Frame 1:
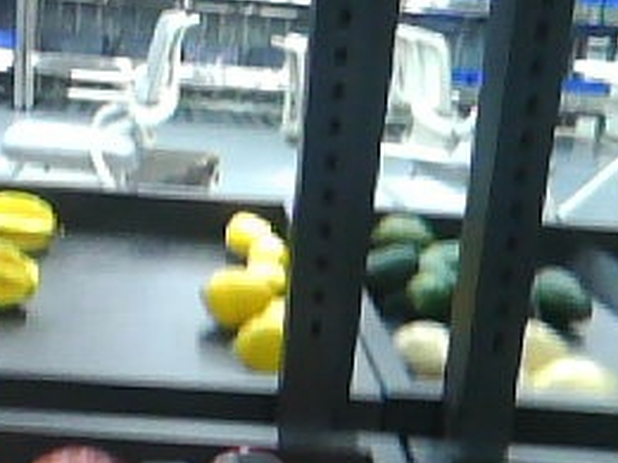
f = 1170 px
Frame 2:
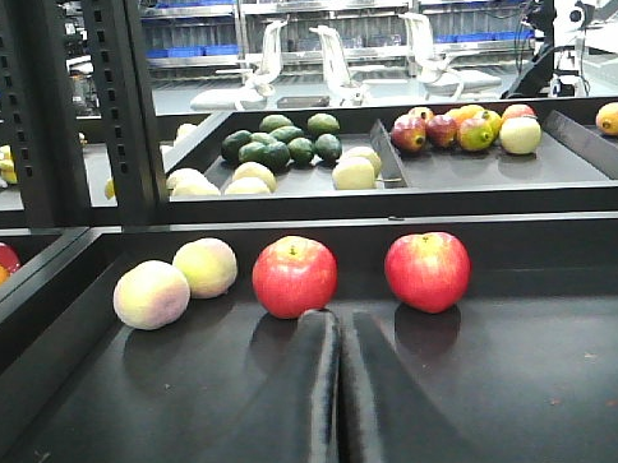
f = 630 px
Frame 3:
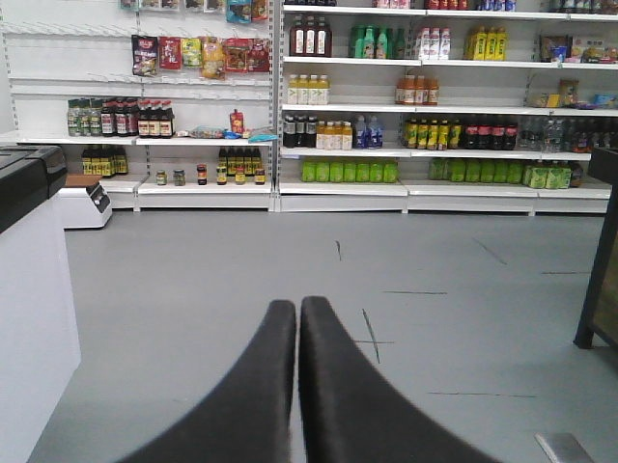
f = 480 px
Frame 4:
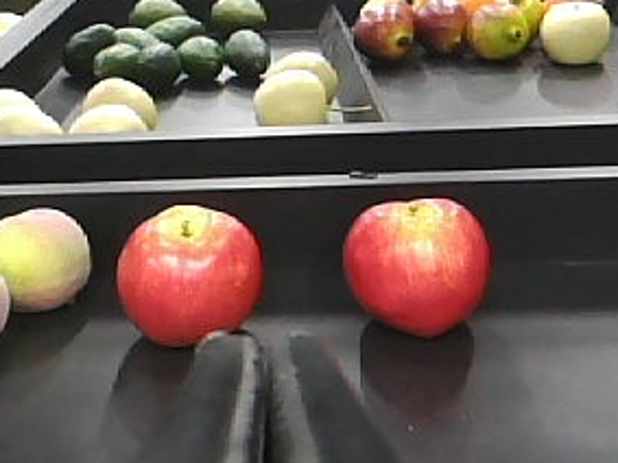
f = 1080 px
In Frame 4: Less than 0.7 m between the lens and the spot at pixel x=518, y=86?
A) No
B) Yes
A
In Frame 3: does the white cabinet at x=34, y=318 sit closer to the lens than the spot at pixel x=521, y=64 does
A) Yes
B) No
A
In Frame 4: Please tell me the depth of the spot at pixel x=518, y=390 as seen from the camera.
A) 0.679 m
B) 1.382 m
A
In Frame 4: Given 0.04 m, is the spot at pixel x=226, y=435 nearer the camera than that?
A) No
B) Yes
A
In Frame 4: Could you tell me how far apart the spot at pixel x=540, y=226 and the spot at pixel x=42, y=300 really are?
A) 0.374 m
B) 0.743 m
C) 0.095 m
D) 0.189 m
A
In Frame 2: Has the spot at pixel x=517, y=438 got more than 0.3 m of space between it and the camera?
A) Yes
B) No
A
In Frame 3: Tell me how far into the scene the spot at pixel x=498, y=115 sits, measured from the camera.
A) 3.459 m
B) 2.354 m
A
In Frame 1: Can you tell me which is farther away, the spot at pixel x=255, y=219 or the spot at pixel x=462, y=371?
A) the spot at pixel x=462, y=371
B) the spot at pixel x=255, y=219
B
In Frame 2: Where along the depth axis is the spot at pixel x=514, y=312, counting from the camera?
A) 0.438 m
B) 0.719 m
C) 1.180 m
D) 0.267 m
B
